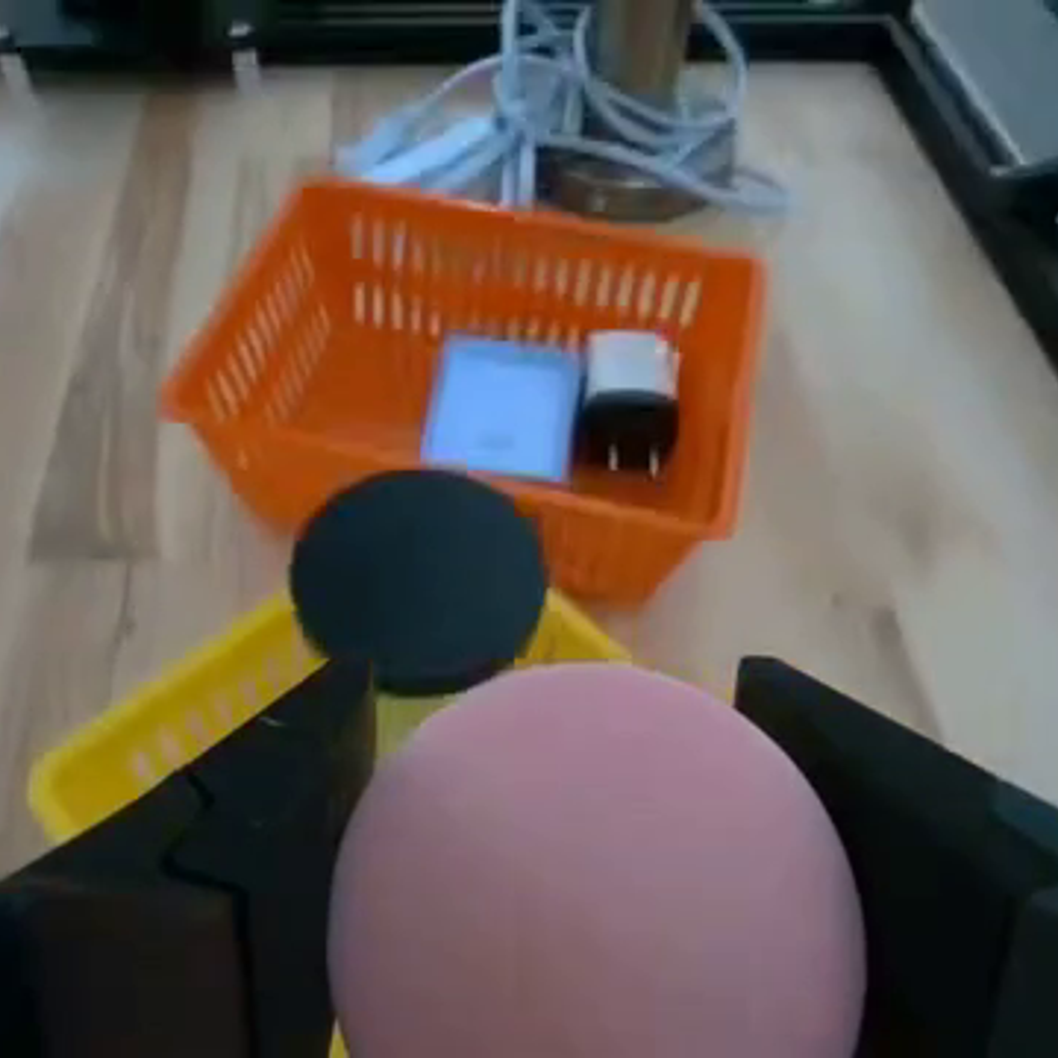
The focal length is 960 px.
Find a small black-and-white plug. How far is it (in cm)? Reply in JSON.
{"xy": [627, 409], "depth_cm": 29.2}
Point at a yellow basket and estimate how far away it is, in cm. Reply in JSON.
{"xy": [163, 724], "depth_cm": 20.8}
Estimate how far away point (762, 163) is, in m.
0.425
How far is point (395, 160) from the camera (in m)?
0.369
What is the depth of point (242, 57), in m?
0.441
